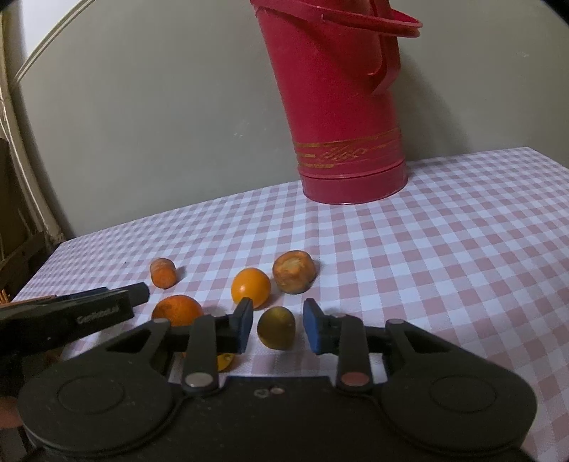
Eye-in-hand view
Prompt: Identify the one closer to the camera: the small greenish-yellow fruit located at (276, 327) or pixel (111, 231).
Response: The small greenish-yellow fruit located at (276, 327) is the nearer one.

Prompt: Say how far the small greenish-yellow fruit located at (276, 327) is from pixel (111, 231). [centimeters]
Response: Around 49.6 centimeters.

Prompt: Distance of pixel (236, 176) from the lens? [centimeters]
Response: Depth: 46.2 centimeters.

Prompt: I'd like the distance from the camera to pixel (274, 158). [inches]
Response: I'd estimate 17.1 inches.

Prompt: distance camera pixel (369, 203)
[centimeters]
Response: Roughly 29.8 centimeters.

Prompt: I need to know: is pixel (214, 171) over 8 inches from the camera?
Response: yes

